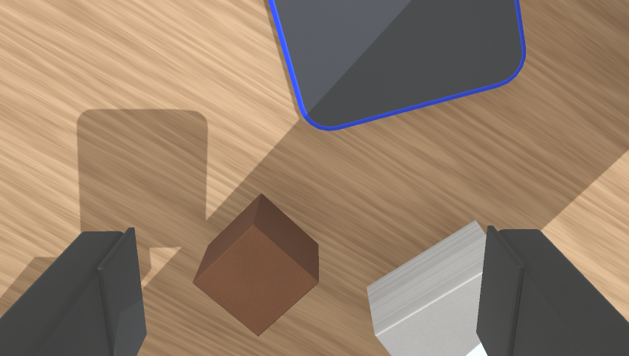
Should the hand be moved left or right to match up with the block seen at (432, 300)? right
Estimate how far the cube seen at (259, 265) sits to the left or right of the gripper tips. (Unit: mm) 17 to the left
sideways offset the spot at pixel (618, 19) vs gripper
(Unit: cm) 10.4 to the right
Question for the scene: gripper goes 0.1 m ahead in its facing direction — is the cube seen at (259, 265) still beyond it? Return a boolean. false
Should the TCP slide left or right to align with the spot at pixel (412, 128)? right
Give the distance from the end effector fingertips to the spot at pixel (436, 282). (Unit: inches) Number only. 3.7
